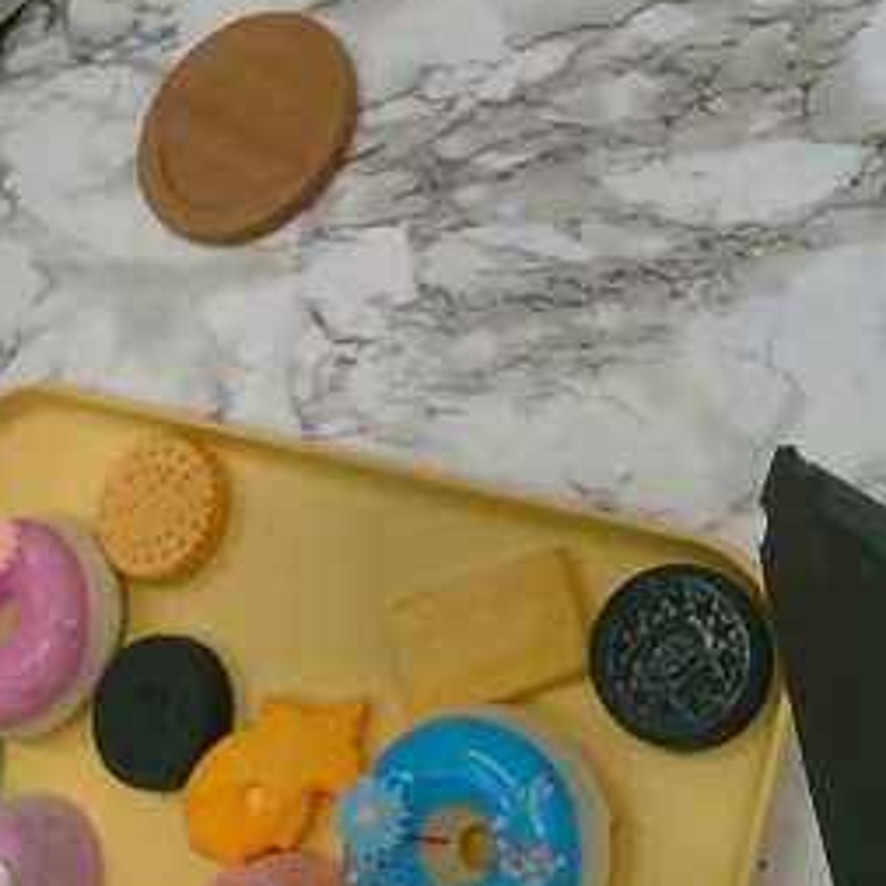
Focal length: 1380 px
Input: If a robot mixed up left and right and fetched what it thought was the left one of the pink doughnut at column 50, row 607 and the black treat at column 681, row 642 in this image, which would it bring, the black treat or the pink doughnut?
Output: the black treat
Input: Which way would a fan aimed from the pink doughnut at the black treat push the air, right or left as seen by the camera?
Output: right
